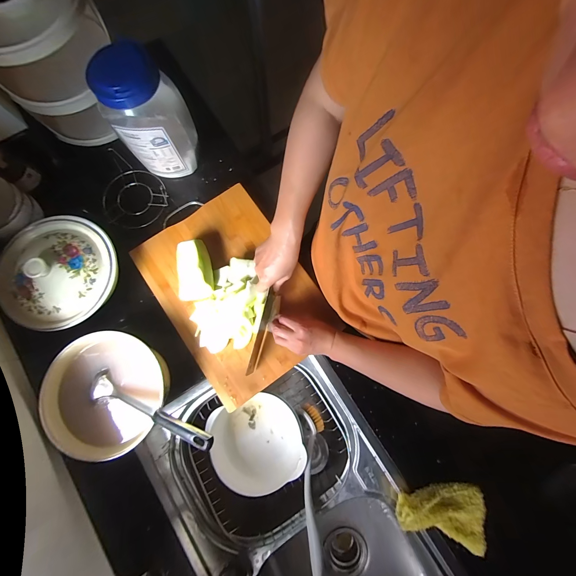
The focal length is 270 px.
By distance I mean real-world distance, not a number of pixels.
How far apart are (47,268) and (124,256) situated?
0.148 metres

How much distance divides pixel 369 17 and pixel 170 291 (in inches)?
20.44

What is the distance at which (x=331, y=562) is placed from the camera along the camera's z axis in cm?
66.0

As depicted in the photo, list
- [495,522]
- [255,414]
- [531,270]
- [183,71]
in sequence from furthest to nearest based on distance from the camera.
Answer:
[183,71] → [495,522] → [255,414] → [531,270]

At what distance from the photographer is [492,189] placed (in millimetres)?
178

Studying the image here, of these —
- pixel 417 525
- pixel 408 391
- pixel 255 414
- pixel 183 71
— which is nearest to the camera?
pixel 408 391

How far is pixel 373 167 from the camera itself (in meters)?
0.239

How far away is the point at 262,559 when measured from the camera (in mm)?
508

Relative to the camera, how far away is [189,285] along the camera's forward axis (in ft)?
1.713

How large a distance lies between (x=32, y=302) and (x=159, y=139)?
38.0 cm

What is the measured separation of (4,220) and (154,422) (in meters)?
0.485

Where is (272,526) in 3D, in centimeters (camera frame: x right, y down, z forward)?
(-3.1, 46.8, 52.4)

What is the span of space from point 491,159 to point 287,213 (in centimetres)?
27.5

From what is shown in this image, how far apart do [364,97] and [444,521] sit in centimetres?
68.8

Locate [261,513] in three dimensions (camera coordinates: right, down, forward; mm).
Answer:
(-54, 449, 531)

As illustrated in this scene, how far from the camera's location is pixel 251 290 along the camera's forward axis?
526mm

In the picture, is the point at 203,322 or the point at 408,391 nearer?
the point at 408,391

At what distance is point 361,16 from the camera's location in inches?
8.71

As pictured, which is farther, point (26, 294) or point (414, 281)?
point (26, 294)

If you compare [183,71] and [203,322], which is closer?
[203,322]

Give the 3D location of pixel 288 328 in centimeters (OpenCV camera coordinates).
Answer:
(0.2, 7.2, 47.8)

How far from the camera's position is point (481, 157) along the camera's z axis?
17.8cm

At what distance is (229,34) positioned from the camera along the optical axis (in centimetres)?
112.4
